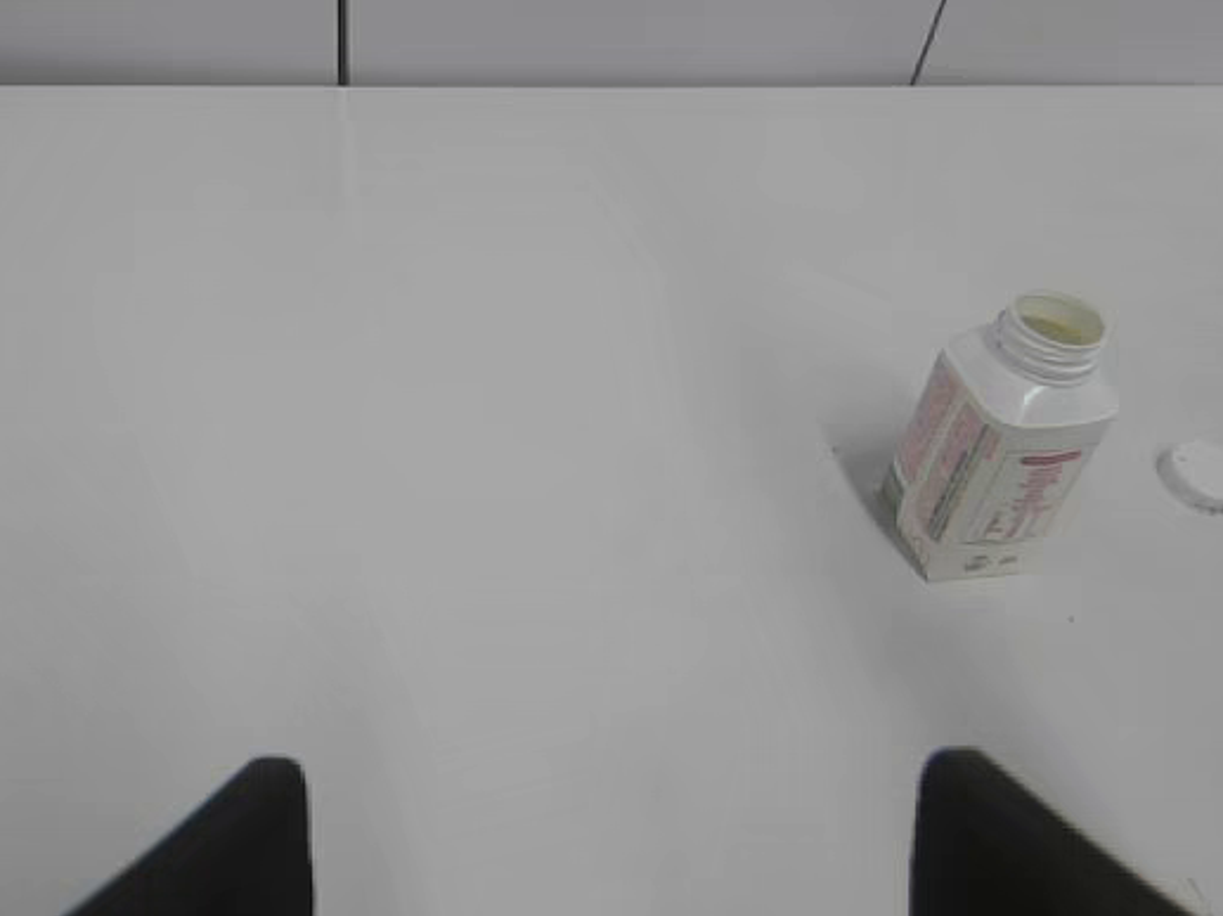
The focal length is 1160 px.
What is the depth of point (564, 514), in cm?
41.6
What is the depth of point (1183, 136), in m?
0.684
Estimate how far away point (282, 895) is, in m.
0.102
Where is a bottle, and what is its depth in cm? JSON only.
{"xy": [1018, 408], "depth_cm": 36.5}
